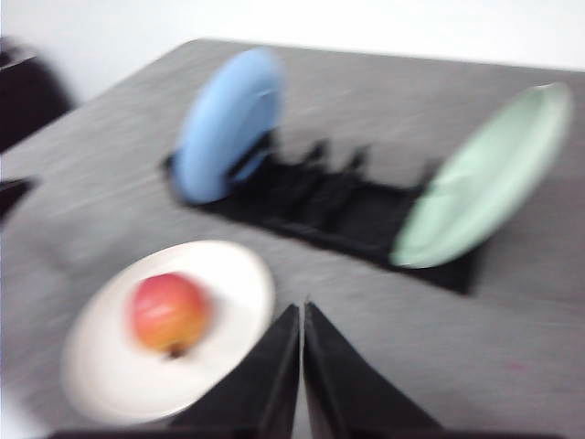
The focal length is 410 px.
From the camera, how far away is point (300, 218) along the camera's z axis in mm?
515

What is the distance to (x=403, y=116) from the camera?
655mm

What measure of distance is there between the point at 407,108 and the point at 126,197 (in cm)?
46.0

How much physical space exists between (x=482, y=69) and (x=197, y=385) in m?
0.661

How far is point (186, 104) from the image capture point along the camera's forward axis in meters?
0.812

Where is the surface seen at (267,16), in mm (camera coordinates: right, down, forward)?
(-73, -444, 911)

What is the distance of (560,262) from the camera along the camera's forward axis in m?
0.420

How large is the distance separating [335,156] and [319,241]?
0.585 ft

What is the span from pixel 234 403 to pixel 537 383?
0.357 m

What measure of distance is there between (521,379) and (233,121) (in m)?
0.374

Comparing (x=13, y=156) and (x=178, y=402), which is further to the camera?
(x=13, y=156)

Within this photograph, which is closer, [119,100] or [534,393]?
[534,393]

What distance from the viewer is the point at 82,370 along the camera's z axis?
1.318 feet

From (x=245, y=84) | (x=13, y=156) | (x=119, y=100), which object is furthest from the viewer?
(x=119, y=100)

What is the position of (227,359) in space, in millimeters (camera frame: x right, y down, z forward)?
(-71, 136, 399)

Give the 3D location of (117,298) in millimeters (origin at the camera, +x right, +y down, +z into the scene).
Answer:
(-205, 90, 466)

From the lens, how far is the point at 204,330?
0.429 metres

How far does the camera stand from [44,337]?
46.4cm

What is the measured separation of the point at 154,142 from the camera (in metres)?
0.731

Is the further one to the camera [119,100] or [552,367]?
[119,100]

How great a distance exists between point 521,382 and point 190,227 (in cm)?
41.1

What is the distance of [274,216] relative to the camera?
513mm

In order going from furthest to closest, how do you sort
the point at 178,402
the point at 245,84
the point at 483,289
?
the point at 245,84 → the point at 483,289 → the point at 178,402
